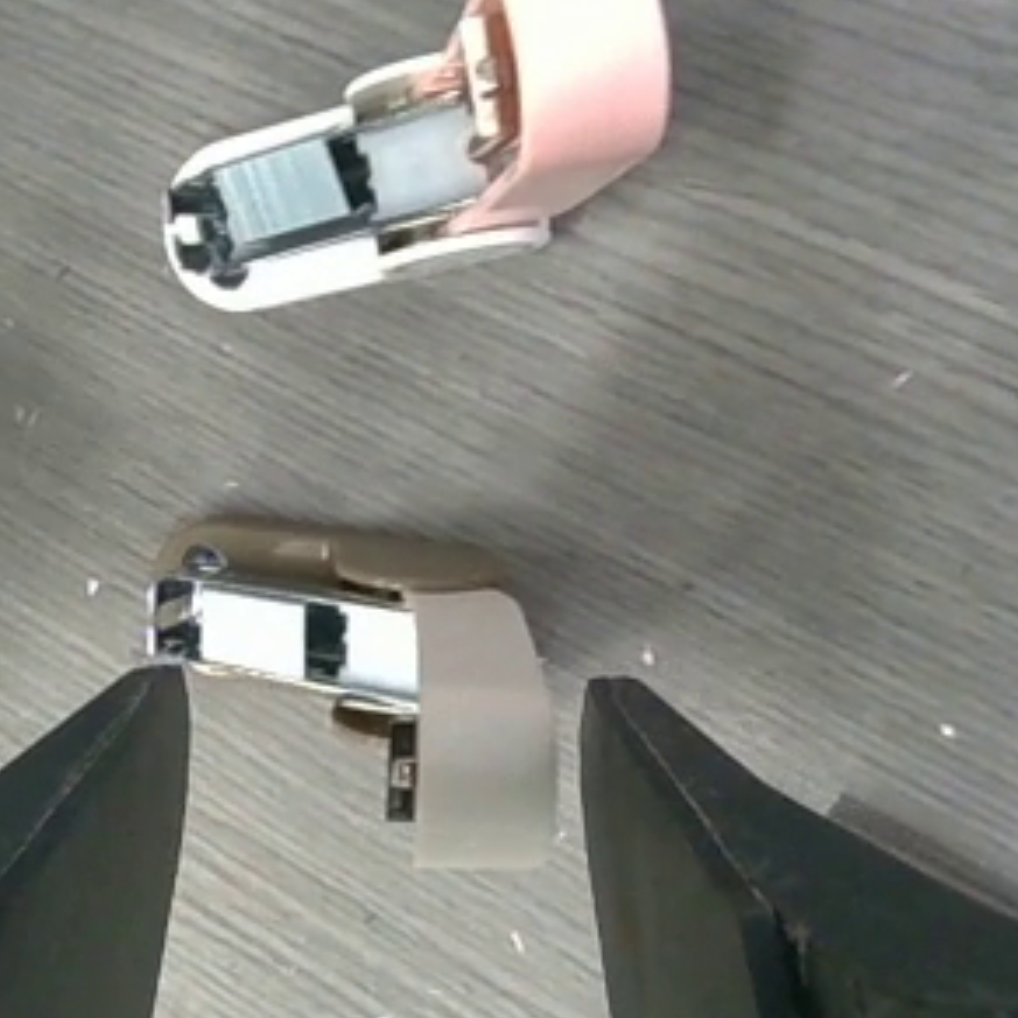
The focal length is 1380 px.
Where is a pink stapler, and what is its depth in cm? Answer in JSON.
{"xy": [446, 159], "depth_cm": 19.2}
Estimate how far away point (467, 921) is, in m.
0.235
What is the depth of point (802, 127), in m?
0.192
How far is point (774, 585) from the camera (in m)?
0.204
